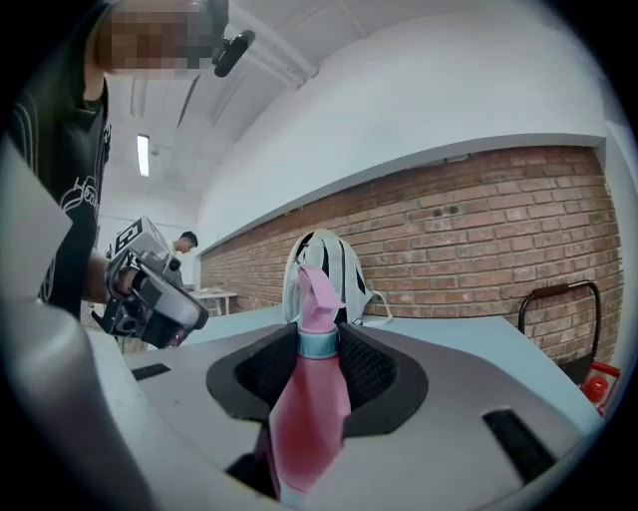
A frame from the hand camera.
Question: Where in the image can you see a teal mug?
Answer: Not found

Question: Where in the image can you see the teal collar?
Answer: [319, 342]

